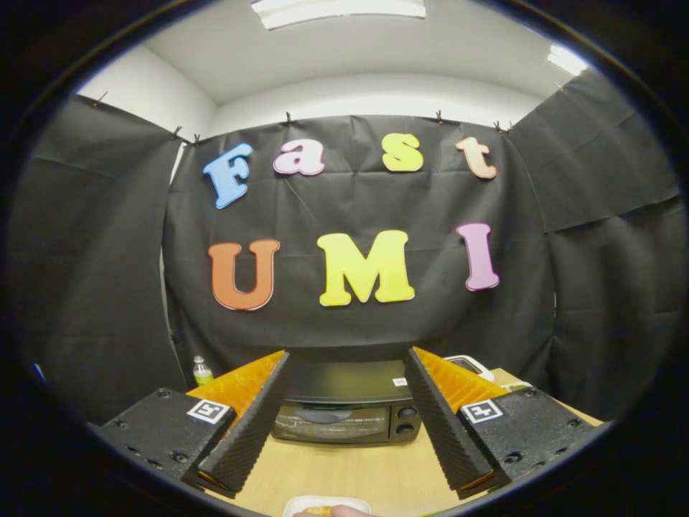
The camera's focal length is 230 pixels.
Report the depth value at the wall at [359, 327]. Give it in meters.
Around 0.772 meters
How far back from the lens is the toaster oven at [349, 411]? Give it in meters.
Around 0.349 meters
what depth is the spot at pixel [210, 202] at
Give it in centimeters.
Around 89.1 centimeters
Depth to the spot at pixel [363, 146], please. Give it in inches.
Around 36.3 inches
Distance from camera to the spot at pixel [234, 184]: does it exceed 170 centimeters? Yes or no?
No
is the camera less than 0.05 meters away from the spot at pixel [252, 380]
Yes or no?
No
